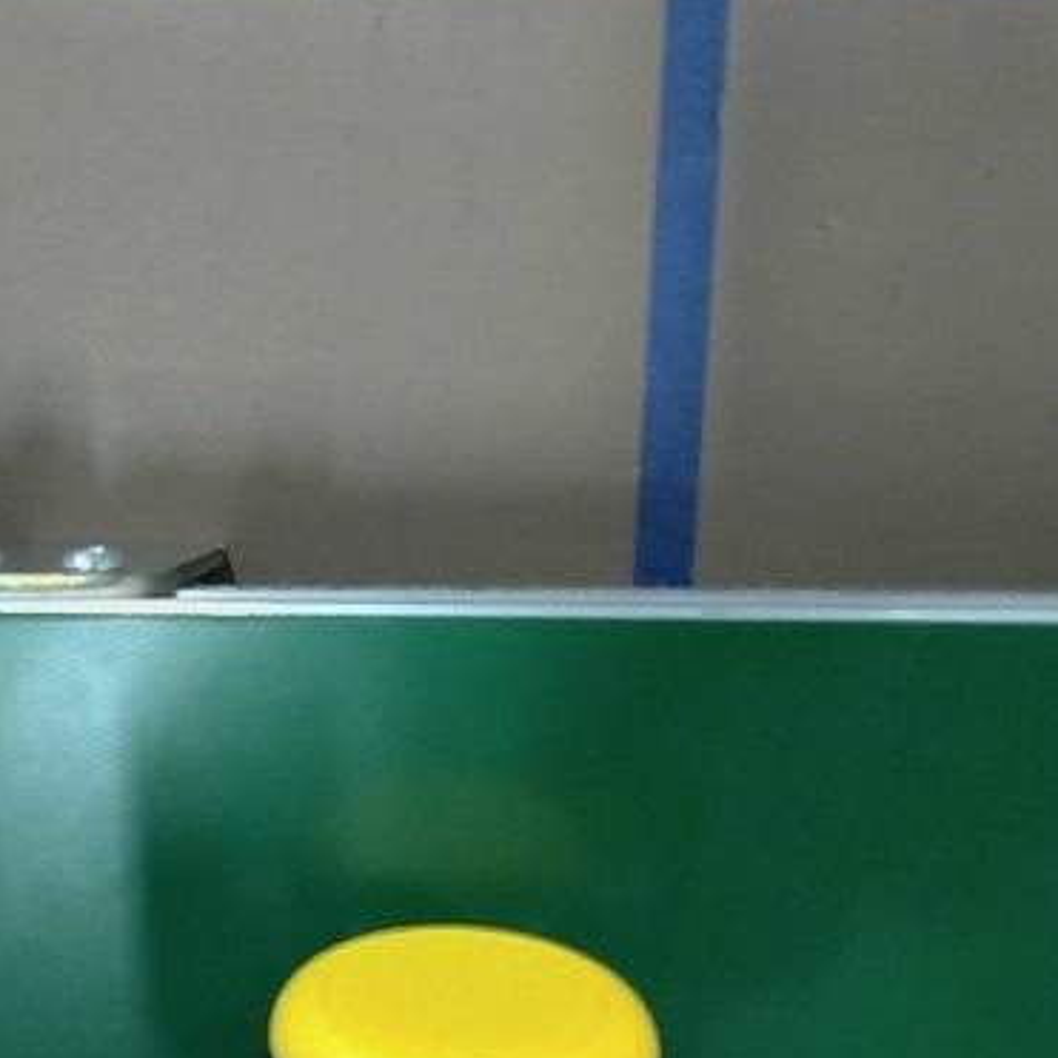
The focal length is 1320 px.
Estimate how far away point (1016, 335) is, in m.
0.213
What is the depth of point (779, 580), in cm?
22.0
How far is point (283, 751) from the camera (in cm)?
15.9
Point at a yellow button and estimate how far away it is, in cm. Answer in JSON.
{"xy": [463, 1036], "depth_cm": 12.7}
